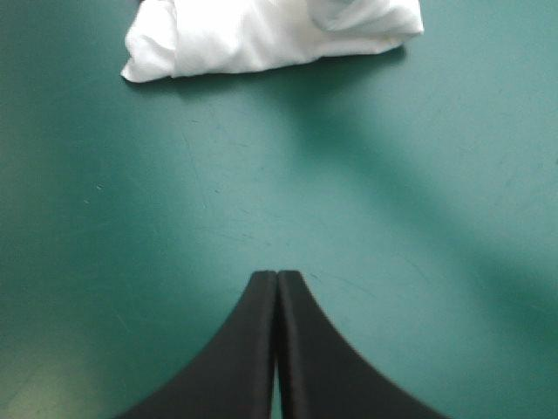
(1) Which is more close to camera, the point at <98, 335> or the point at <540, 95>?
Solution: The point at <98, 335> is the nearer one.
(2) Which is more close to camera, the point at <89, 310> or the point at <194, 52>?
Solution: The point at <89, 310> is the nearer one.
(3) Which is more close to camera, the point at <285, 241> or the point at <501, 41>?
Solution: The point at <285, 241> is the nearer one.
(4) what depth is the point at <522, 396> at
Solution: Its depth is about 31.5cm.
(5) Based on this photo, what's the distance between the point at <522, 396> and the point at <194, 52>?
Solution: 36.2cm or so.
